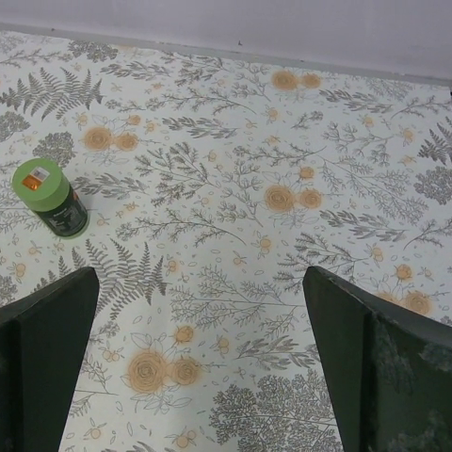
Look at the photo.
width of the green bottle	4.6 centimeters
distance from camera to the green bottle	36.4 centimeters
